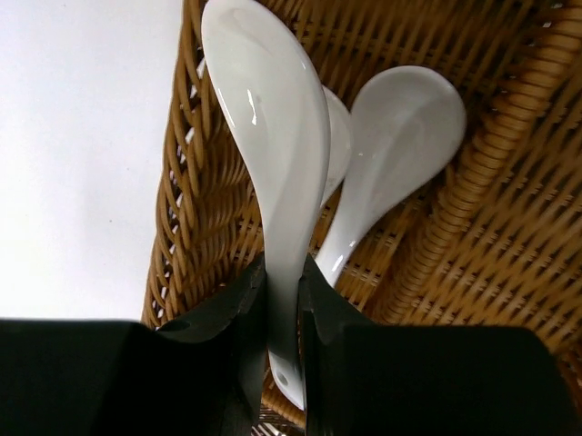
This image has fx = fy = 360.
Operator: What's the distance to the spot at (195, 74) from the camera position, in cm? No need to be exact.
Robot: 12 cm
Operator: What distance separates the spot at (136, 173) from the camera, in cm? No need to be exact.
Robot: 23 cm
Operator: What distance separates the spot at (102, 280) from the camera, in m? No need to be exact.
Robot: 0.29 m
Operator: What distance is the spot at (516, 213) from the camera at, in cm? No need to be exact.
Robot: 15 cm
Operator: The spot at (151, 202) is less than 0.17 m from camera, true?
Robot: no
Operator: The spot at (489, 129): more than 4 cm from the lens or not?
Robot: yes
